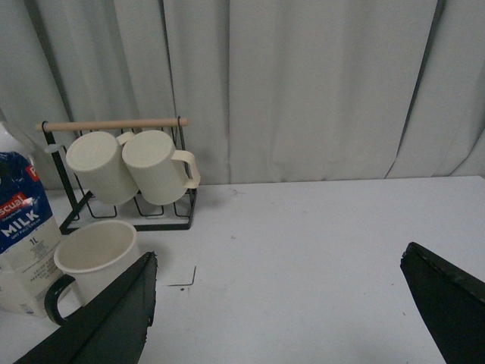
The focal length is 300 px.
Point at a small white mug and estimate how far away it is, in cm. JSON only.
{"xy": [152, 158], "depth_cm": 42.6}
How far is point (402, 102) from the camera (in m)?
0.538
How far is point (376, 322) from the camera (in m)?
0.364
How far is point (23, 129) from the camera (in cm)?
54.2
